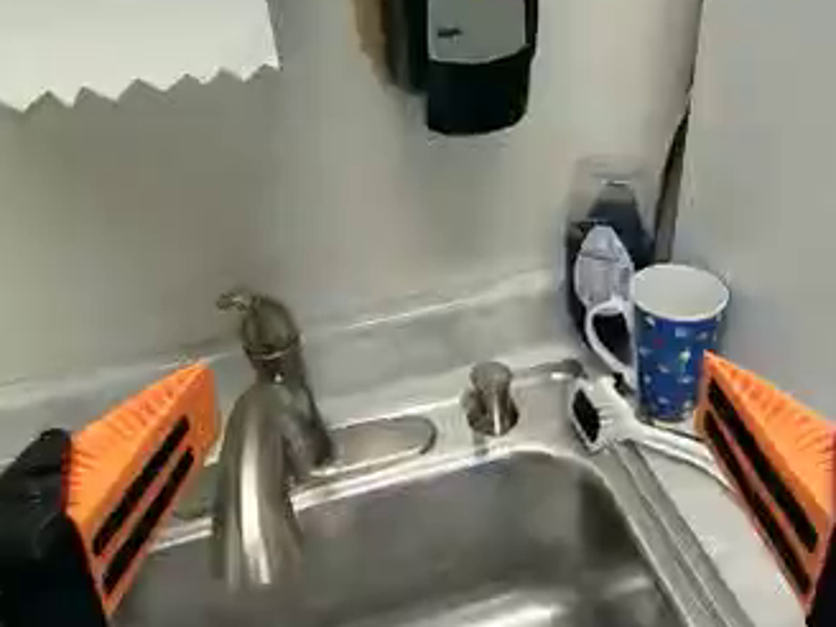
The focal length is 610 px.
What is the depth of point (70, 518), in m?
0.114
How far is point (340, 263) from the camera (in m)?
0.631
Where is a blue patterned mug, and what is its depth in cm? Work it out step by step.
Position in the image: (674, 309)
Opposite edges: (634, 382), (670, 265)
Span in the image = √((670 − 634)² + (382 − 265)²) = 122 px
Actual span ≈ 12.1 cm
Depth = focal length × actual span / span in the image = 610 × 12.1 / 122 = 60.5 cm
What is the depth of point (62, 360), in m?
0.596
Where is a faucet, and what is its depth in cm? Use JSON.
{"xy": [261, 437], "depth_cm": 37.6}
